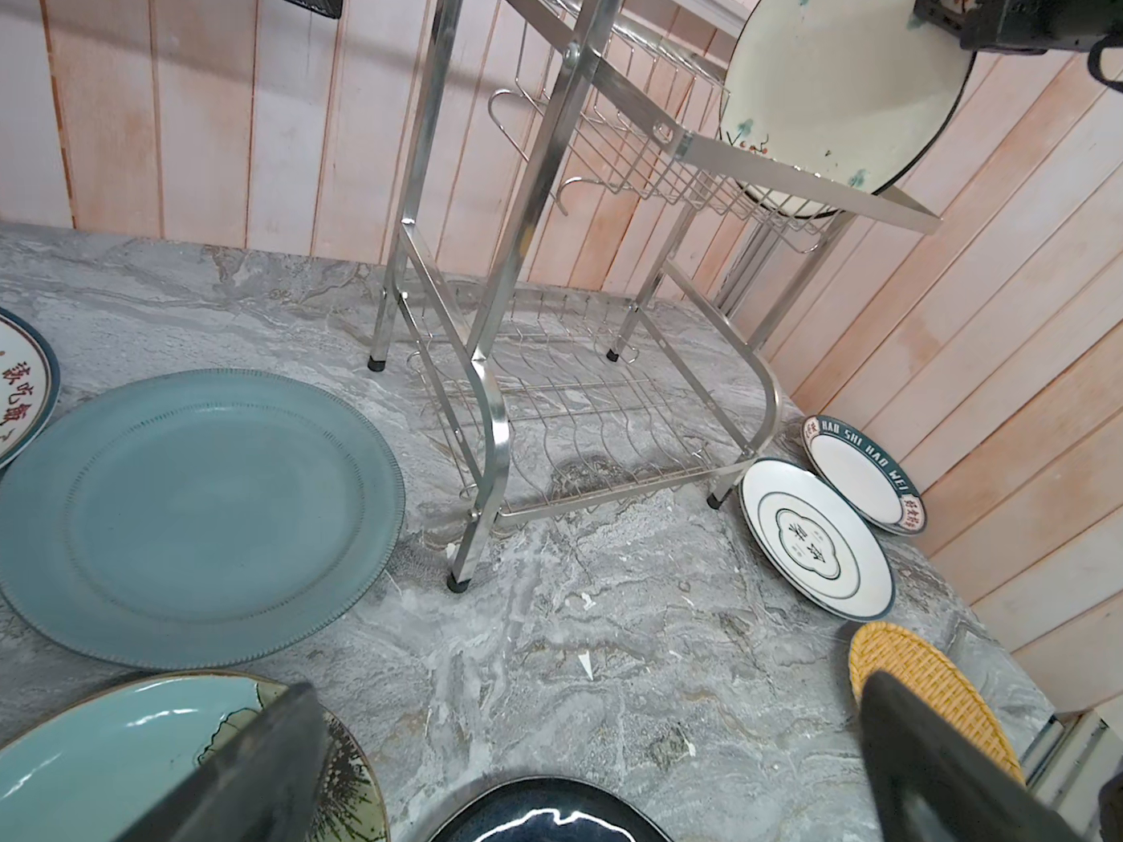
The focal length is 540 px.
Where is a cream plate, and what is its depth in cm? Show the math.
Position in the image: (827, 69)
Edges: (755, 6), (965, 82)
Size in pixels = √((965 − 755)² + (82 − 6)²) = 223 px
Actual size ≈ 17.9 cm
Depth = focal length × actual size ÷ size in pixels = 540 × 17.9 ÷ 223 = 43.3 cm
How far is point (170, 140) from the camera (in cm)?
50.1
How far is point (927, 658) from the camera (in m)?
0.541
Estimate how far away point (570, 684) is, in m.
0.389
